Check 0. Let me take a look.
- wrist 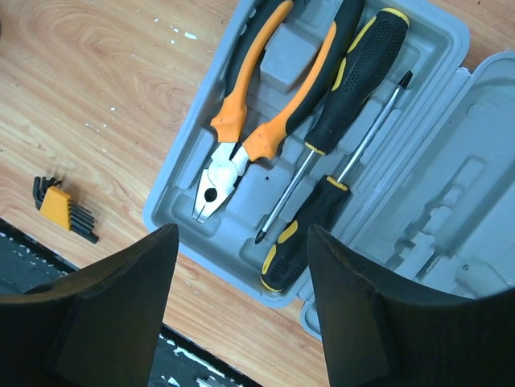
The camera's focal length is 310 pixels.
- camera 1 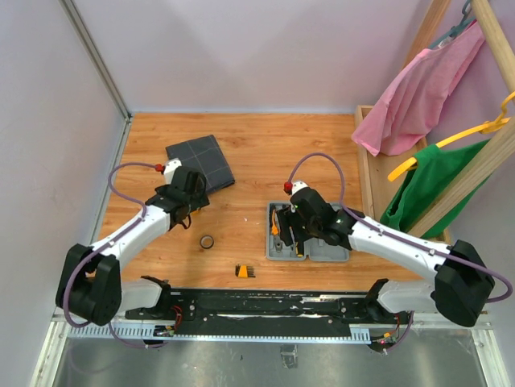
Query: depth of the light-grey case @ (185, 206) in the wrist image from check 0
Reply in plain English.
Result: I'd estimate 22.8 centimeters.
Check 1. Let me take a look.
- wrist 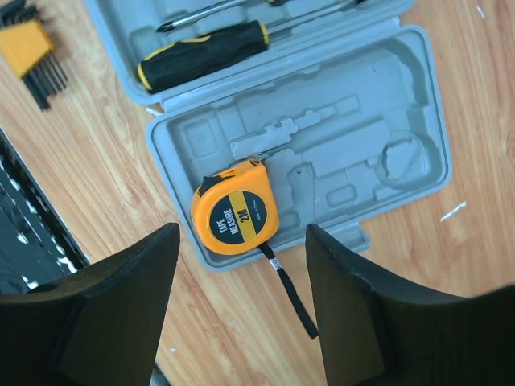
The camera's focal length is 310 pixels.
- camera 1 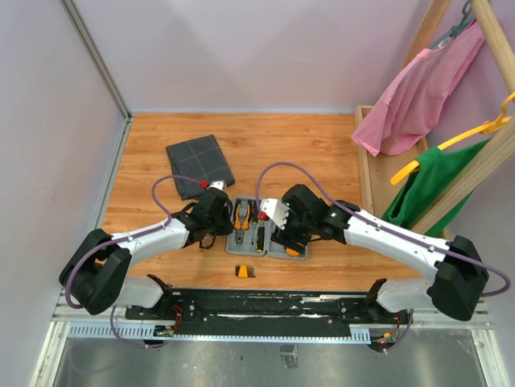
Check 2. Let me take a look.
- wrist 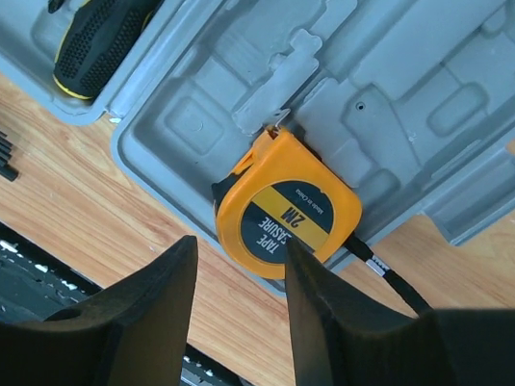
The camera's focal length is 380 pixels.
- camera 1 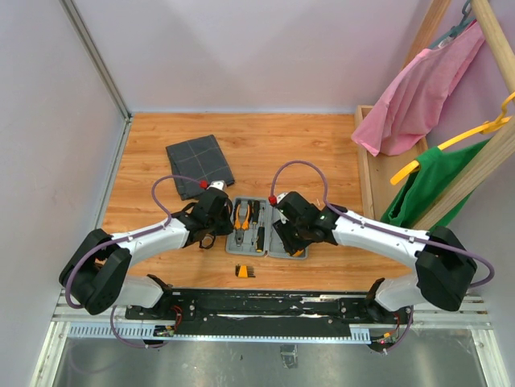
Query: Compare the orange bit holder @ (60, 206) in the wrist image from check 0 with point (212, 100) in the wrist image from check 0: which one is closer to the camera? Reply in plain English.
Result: The nearer one is point (212, 100) in the wrist image from check 0.
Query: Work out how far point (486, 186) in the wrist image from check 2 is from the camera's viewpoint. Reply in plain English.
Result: That's 14.9 centimeters.
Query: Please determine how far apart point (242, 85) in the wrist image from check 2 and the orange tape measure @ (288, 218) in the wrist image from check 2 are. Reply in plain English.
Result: About 6.1 centimeters apart.
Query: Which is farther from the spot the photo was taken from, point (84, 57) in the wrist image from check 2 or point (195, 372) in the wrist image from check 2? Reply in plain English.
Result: Point (195, 372) in the wrist image from check 2 is farther.
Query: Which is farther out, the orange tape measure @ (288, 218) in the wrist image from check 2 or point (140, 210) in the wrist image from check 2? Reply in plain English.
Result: Point (140, 210) in the wrist image from check 2, I'd say.
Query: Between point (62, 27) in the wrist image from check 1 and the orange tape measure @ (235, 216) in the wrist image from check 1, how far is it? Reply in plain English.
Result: Best guess: 16.9 centimeters.
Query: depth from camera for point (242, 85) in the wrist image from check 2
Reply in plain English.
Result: Point (242, 85) in the wrist image from check 2 sits about 16.4 centimeters away.
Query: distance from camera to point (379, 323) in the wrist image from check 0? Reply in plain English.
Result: 6.5 centimeters from the camera.
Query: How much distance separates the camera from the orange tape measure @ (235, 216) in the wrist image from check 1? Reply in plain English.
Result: It's about 21.0 centimeters away.
